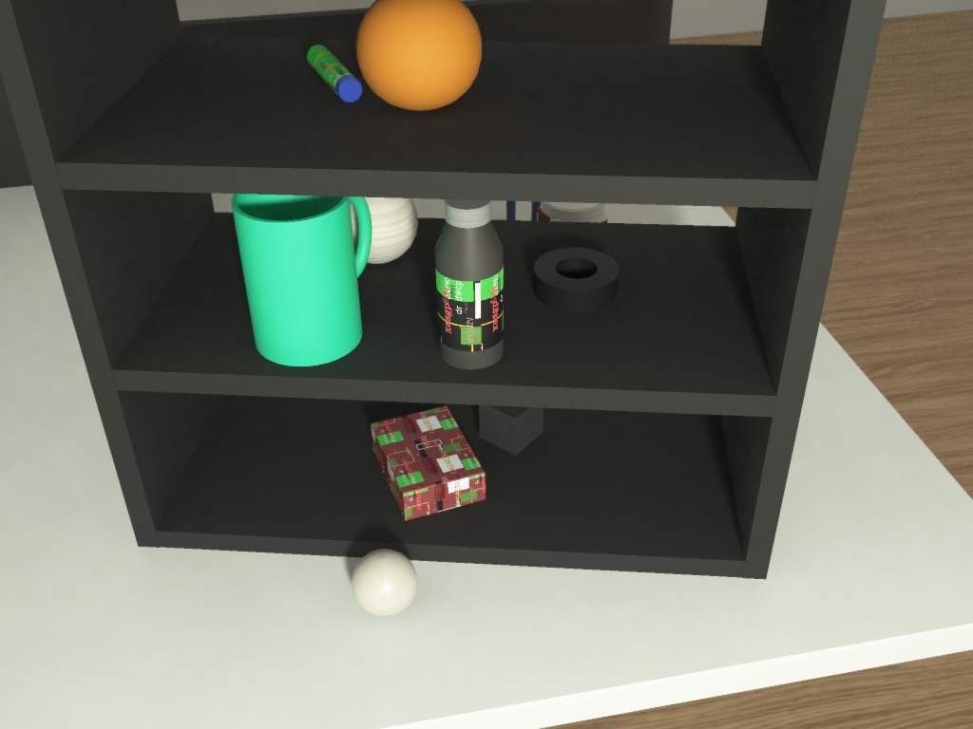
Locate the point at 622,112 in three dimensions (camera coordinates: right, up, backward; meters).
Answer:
(0.090, 0.166, -0.677)

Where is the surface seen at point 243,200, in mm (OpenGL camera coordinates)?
(-163, 110, -692)

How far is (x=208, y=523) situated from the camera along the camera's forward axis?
807 millimetres

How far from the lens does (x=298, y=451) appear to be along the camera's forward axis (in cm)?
87.7

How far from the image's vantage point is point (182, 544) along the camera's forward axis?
807 mm

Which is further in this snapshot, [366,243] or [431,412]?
[431,412]

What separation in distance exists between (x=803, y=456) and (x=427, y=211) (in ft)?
1.93

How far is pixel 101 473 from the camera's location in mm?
884

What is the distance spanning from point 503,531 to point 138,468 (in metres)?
0.28

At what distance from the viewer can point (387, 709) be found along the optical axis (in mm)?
686

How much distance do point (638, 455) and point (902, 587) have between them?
8.91 inches

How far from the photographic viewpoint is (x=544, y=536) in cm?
79.1

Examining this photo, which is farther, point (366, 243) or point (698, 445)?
point (698, 445)

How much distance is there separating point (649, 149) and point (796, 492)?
36.4 cm

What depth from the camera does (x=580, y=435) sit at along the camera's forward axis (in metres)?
0.89

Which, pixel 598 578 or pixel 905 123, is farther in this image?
pixel 905 123

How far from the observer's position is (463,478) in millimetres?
803
